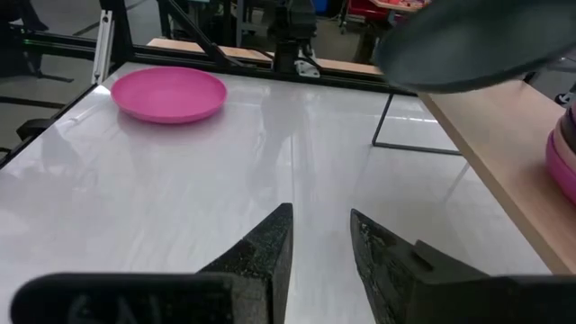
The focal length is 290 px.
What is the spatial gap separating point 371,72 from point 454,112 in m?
0.45

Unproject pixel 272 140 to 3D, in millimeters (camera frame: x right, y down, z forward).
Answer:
(-28, -37, 485)

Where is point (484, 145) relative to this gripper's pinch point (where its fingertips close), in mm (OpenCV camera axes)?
(177, -36, 168)

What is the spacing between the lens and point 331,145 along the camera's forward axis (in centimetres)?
49.9

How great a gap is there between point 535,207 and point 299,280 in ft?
0.70

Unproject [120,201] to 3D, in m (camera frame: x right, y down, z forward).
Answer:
(-0.205, 0.046, 0.351)

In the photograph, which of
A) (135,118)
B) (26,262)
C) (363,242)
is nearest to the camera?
(363,242)

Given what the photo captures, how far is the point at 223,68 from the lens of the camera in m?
0.65

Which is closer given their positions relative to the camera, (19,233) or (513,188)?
(513,188)

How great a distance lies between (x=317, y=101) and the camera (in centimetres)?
61.0

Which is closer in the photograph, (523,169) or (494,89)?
(523,169)

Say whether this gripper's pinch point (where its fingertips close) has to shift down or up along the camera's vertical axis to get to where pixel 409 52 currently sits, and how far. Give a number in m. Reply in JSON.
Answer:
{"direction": "up", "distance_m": 0.127}

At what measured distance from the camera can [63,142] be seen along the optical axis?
1.353 ft

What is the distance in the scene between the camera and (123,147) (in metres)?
0.42

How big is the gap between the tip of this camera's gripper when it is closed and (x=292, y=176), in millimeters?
315

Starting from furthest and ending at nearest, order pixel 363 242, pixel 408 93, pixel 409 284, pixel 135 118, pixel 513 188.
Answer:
pixel 408 93
pixel 135 118
pixel 513 188
pixel 363 242
pixel 409 284

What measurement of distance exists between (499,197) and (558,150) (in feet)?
0.18

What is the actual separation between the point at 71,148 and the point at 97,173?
70 mm

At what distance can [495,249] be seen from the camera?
0.37 meters

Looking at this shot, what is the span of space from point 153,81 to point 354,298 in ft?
1.66

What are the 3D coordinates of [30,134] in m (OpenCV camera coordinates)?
(-0.375, -0.042, 0.418)

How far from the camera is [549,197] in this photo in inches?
8.93

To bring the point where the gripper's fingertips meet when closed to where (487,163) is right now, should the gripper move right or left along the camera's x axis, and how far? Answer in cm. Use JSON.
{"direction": "right", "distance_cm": 16.3}

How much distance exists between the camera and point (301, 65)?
2.248ft

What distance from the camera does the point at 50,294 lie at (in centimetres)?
3.7

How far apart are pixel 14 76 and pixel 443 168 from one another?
2745 millimetres

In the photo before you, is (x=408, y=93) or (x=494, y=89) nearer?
(x=494, y=89)
